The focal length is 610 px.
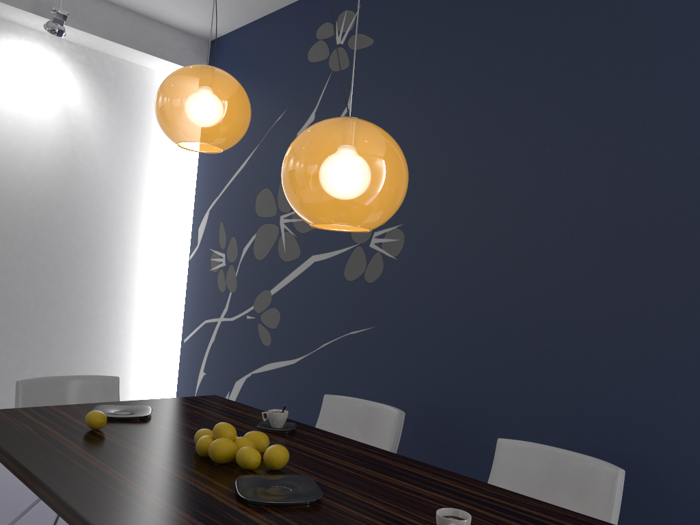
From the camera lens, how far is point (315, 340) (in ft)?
13.2

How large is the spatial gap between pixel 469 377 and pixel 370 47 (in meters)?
2.18

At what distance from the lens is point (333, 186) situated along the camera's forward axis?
1545mm

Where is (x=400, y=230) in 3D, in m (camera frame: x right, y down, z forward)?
(0.30, -0.19, 3.58)

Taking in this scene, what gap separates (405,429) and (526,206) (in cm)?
140

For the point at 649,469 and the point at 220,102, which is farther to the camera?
the point at 649,469

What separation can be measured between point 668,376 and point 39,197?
4.48 metres

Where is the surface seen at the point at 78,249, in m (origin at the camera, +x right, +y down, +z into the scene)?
(-2.22, -0.10, 4.96)

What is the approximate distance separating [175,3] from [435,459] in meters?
3.87

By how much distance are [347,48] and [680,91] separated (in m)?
2.20

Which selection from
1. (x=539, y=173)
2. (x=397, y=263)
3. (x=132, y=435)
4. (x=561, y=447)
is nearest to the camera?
(x=132, y=435)

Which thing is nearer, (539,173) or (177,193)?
(539,173)

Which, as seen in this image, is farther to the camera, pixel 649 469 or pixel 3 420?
pixel 649 469

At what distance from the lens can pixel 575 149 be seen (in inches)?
112

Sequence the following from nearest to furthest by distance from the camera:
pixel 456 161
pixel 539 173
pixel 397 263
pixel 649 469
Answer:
pixel 649 469
pixel 539 173
pixel 456 161
pixel 397 263

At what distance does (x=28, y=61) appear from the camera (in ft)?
15.3

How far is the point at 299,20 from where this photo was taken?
4483 mm

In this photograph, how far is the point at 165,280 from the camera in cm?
550

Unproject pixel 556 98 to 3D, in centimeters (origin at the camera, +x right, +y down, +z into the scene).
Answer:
(100, -79, 294)

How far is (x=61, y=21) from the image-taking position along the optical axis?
14.0ft

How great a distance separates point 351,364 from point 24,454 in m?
2.16

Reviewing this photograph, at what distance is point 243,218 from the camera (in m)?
4.77

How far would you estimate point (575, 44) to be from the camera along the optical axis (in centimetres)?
289
